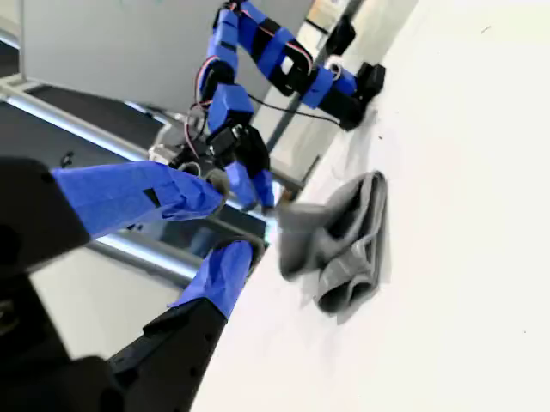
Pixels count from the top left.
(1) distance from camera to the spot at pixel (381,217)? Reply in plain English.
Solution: Along the camera's viewing axis, the spot at pixel (381,217) is 39.2 centimeters out.
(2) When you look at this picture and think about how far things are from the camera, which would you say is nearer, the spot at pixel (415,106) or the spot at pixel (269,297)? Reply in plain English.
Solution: Between the spot at pixel (415,106) and the spot at pixel (269,297), the one more in the foreground is the spot at pixel (415,106).
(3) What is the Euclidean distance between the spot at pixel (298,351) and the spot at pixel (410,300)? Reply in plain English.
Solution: The distance separating the spot at pixel (298,351) and the spot at pixel (410,300) is roughly 17.9 centimeters.
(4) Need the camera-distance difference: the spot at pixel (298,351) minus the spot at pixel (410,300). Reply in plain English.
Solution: Measured from the camera, the spot at pixel (298,351) sits behind the spot at pixel (410,300) by 13.5 centimeters.
